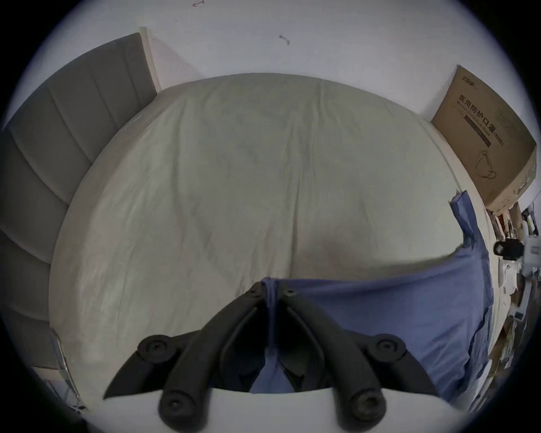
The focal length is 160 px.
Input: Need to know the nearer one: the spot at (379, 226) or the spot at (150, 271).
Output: the spot at (150, 271)
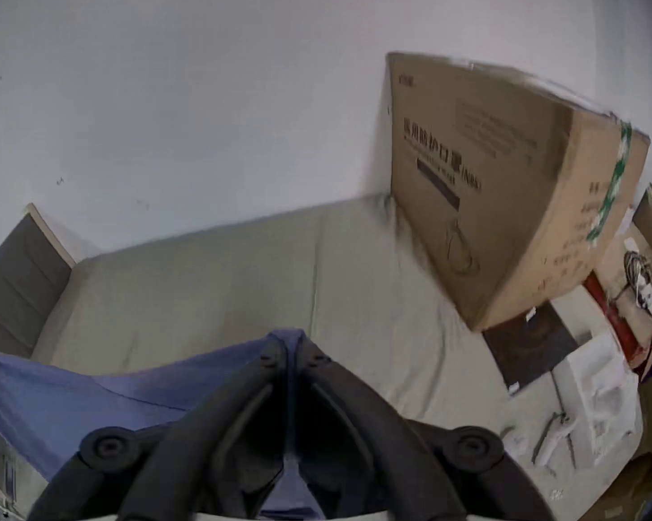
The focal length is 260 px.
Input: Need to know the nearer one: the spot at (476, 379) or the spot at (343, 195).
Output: the spot at (476, 379)
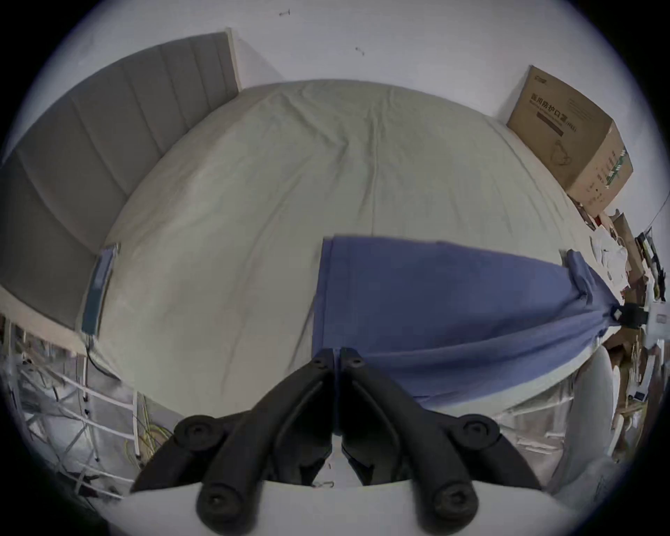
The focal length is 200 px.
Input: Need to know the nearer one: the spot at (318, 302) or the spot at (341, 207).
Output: the spot at (318, 302)
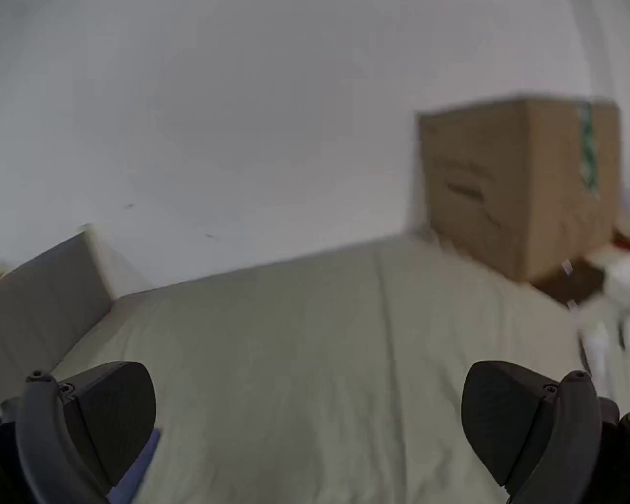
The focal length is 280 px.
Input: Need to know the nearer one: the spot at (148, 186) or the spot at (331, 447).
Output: the spot at (331, 447)
